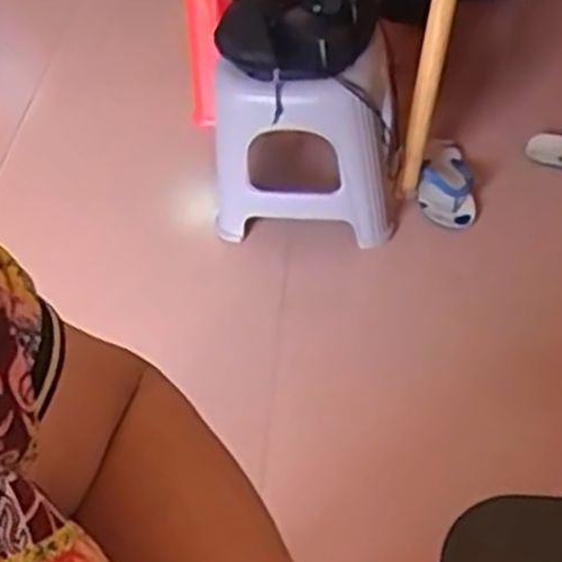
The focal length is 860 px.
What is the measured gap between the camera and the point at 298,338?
1.505 metres

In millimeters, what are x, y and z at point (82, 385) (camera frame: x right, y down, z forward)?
(-85, 45, 367)

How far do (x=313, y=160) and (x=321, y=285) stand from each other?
253mm

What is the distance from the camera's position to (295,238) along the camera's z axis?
1.481 meters

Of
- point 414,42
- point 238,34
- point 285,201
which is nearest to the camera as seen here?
point 238,34

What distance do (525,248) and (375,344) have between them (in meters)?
0.315

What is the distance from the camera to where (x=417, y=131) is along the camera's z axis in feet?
4.955

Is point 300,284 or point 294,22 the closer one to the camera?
point 294,22

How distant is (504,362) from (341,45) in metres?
0.592

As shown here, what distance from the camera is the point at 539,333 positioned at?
1445 mm

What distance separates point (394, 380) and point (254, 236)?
0.348 meters

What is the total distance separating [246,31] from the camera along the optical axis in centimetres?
130.2

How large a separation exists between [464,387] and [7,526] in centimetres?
129.8

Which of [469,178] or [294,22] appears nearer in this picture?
[294,22]

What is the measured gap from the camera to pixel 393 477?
1470mm

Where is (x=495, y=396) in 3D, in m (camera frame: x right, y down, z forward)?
(0.366, 0.197, 1.456)

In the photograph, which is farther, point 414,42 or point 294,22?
point 414,42

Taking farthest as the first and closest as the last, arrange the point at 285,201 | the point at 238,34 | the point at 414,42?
the point at 414,42 > the point at 285,201 > the point at 238,34

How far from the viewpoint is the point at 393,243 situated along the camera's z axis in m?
1.519

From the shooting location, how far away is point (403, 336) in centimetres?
147.1

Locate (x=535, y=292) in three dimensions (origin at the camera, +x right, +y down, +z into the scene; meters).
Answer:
(0.438, 0.019, 1.471)

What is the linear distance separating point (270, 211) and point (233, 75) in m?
0.239

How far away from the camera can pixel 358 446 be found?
149.4 centimetres
